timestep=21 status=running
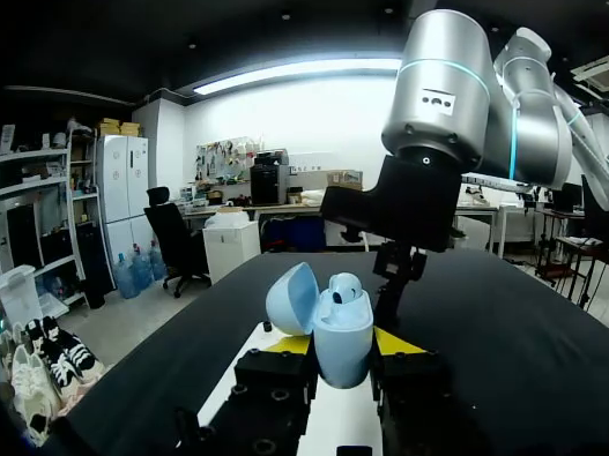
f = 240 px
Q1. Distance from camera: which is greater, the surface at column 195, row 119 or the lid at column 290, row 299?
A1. the surface at column 195, row 119

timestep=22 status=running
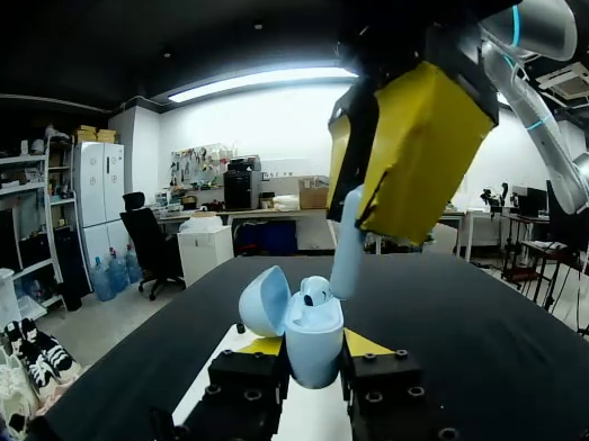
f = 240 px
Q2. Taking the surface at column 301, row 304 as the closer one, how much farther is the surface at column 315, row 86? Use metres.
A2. about 2.85 m

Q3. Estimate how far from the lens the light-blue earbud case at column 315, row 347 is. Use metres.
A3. about 0.08 m

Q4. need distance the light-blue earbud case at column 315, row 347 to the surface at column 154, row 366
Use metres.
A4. about 0.26 m

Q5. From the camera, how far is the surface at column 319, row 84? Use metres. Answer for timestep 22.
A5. about 2.94 m

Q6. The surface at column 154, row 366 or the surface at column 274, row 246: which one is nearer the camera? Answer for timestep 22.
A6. the surface at column 154, row 366

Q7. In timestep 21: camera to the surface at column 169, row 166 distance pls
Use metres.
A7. about 3.26 m

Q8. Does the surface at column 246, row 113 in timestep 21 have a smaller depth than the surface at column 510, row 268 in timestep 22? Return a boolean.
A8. false

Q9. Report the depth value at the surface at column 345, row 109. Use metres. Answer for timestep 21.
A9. about 2.88 m

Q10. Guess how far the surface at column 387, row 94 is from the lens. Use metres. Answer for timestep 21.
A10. about 2.71 m

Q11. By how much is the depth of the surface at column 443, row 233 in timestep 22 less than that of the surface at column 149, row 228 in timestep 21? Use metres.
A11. 0.50 m

